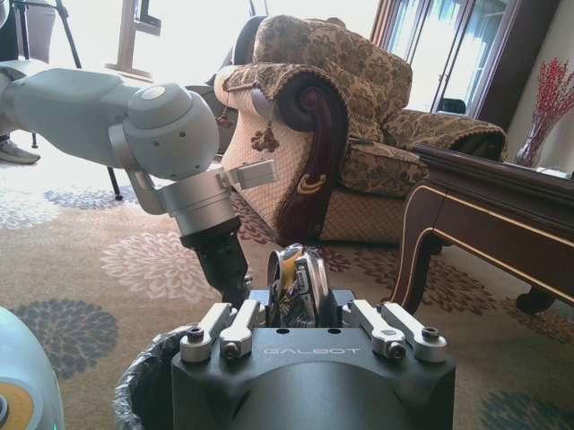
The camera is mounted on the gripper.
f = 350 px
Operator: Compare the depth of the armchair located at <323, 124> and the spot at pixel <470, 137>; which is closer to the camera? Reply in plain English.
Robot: Depth-wise, of the armchair located at <323, 124> and the spot at pixel <470, 137>, the nearer is the armchair located at <323, 124>.
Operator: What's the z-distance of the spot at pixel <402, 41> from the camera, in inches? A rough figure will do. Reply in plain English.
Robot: The spot at pixel <402, 41> lies at roughly 139 in from the camera.
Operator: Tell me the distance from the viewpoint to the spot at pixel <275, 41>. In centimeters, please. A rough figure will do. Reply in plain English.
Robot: The estimated depth of the spot at pixel <275, 41> from the camera is 166 cm.
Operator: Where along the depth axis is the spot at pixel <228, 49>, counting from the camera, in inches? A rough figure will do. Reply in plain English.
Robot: The range from the camera to the spot at pixel <228, 49> is 125 in.
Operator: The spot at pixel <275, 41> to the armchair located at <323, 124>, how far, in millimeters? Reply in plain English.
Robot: Between the spot at pixel <275, 41> and the armchair located at <323, 124>, the distance is 676 mm.
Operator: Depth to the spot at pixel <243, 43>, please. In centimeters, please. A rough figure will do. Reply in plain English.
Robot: The spot at pixel <243, 43> lies at roughly 193 cm from the camera.
